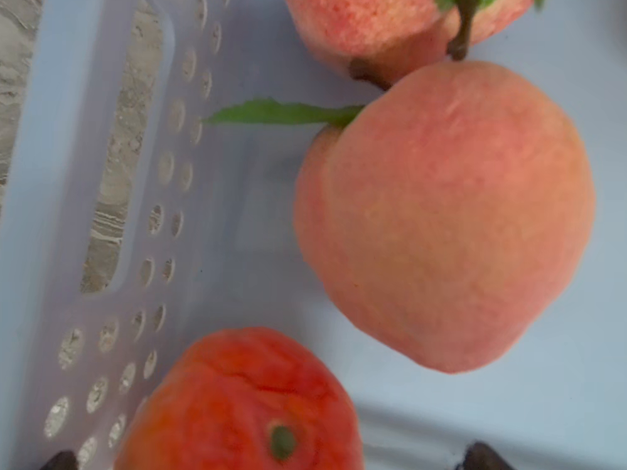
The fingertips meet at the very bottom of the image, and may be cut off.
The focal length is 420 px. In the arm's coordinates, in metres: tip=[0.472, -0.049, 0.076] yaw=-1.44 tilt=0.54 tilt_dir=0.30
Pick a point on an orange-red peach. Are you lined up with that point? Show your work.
Orange-red peach: at (241, 460)
Where the gripper would land: (272, 463)
Error right in the image ≈ -0.006 m
Error up in the image ≈ 0.003 m
Image right, in the arm's axes = (cos(yaw), sin(yaw)) = (cos(-1.44), sin(-1.44)) = (0.130, -0.991)
Image up, in the arm's axes = (-sin(yaw), cos(yaw)) = (0.991, 0.130)
Move = error right * image right + error up * image up = -0.006 * (0.130, -0.991) + 0.003 * (0.991, 0.130) = (0.002, 0.006) m
Target = tip + move = (0.472, -0.049) + (0.002, 0.006) = (0.474, -0.043) m
Distance to move = sqrt(0.002^2 + 0.006^2) = 0.006 m
Lined up (within 0.02 m)? 0.006 < 0.02, so yes
